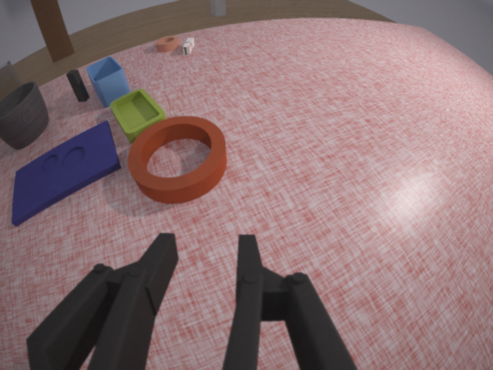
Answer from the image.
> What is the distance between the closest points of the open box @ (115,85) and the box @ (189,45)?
5.2 in.
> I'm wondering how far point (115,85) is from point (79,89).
3.2 in.
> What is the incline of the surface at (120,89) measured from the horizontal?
90 degrees.
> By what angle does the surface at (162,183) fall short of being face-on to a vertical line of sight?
0 degrees.
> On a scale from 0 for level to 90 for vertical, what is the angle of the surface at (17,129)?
85 degrees.
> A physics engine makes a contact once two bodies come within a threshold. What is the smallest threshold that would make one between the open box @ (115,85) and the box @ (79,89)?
0.5 in.
